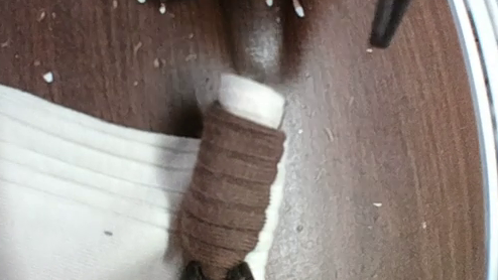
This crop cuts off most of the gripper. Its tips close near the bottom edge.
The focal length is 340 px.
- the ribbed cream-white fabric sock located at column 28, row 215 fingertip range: 6.2 centimetres
